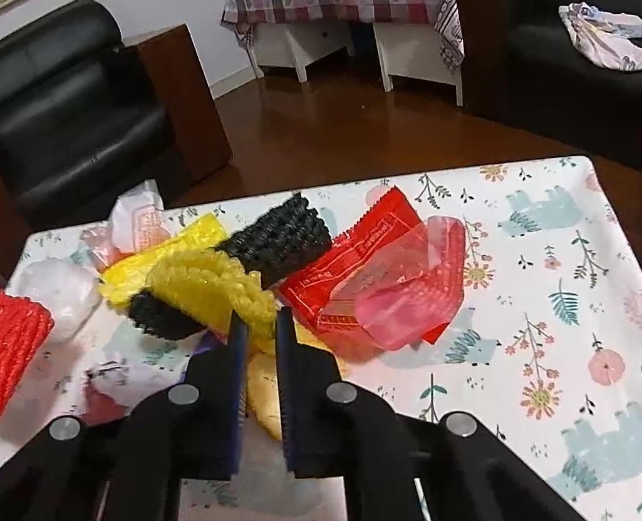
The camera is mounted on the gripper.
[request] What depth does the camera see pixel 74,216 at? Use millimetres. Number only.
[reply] 968
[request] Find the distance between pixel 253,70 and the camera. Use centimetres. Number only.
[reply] 201.5
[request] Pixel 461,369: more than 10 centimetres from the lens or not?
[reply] yes
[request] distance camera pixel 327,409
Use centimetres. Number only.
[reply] 8.2
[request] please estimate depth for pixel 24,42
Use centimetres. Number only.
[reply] 99.5
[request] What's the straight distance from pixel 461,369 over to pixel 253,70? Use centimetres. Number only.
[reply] 221.2
